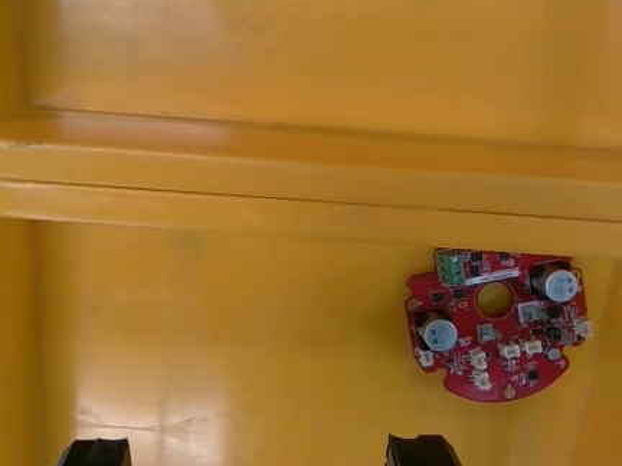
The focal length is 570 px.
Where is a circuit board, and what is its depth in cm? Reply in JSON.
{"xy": [494, 321], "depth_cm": 28.7}
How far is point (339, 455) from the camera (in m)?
0.316
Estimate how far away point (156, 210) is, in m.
0.217
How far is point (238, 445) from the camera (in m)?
0.314
